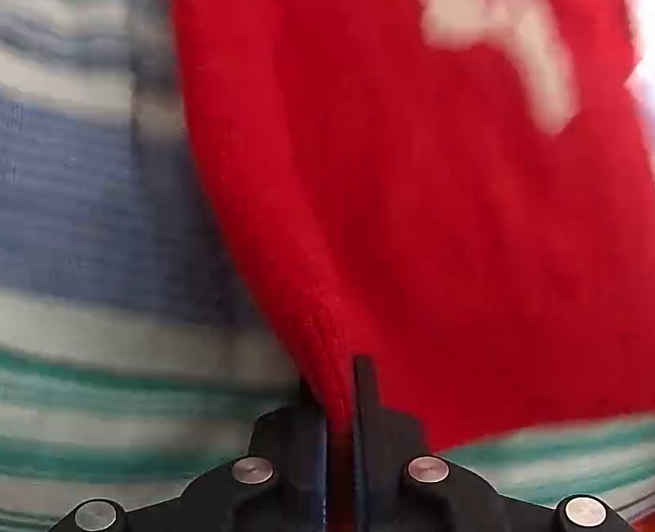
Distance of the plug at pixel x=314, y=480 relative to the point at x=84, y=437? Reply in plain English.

I can't see the plug here.

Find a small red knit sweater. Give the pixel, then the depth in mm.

x=389, y=123, 185 mm

